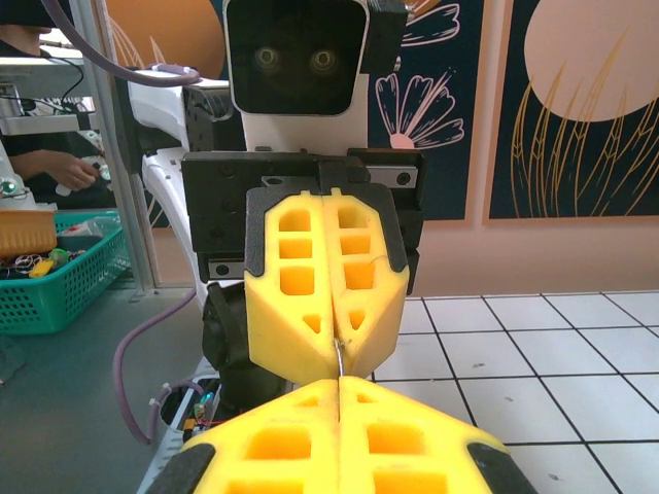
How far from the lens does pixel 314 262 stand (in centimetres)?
12.5

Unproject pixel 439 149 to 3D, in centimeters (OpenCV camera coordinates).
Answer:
(18.2, -16.8, 67.3)

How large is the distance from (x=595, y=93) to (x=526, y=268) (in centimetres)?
30.5

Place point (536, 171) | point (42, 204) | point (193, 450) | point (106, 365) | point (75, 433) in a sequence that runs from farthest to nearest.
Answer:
point (42, 204)
point (536, 171)
point (106, 365)
point (75, 433)
point (193, 450)

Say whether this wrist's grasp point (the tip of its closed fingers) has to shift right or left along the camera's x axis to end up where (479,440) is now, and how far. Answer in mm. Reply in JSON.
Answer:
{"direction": "right", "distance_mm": 21}

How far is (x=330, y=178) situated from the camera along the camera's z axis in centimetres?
15.2

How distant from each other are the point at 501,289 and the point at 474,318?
0.165 m

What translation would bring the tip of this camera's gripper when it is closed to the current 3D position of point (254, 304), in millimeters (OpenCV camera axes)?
(-24, -19, 25)

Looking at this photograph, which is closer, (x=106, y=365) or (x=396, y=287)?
(x=396, y=287)

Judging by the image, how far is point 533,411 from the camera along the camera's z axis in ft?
1.445

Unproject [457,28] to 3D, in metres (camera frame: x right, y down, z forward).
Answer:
(0.193, -0.336, 0.607)

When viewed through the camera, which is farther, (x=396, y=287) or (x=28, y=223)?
(x=28, y=223)

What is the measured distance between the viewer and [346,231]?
0.135m

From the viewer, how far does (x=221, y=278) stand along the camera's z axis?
18.7cm

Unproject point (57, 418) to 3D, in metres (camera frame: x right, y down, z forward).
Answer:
(-0.306, 0.188, 0.453)

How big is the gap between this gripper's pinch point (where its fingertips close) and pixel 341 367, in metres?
0.013

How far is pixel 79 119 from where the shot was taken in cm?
73.9

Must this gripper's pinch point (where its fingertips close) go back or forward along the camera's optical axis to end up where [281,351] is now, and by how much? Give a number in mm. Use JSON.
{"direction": "forward", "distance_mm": 25}

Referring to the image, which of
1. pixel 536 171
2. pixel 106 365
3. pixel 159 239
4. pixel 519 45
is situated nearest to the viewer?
pixel 106 365

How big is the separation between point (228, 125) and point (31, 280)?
462 millimetres

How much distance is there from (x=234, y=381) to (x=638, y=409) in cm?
43.5

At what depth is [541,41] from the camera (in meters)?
0.614

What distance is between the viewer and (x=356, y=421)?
70 mm

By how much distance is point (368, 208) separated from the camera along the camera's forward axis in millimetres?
143

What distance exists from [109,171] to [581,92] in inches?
30.18

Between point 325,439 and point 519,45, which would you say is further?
point 519,45

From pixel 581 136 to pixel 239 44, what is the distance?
0.700 metres
